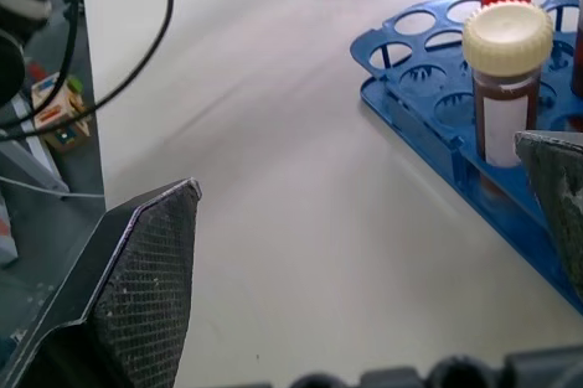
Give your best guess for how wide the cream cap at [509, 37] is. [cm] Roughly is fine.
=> 3
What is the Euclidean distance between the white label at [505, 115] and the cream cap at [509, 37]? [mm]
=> 37
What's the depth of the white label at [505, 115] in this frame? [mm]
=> 212
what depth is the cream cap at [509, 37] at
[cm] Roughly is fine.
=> 19
